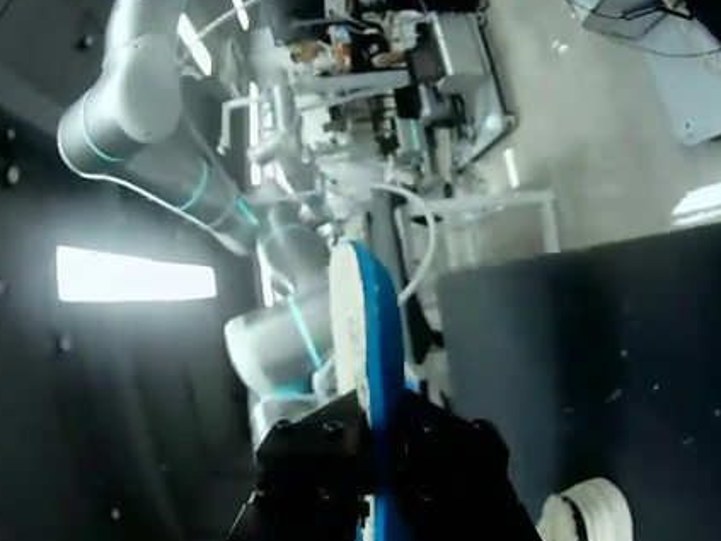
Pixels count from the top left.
When the point at (437, 209) and the point at (350, 451) are compared by camera distance, the farther is the point at (437, 209).
From the viewpoint of this photo, the point at (249, 86) is 482 centimeters away.
Measured from the camera, the point at (638, 50) is 64 centimeters away.
The distance from the camera to the point at (481, 335) is 51 centimeters.
In this image, the depth of the point at (230, 285) is roughly 489 centimeters.
The depth of the point at (220, 442) is 417 centimeters.
The actual distance between the point at (481, 335) and the point at (220, 442) is close to 475 centimeters.
The distance of the point at (249, 86) from the point at (350, 451) is about 579 centimeters.
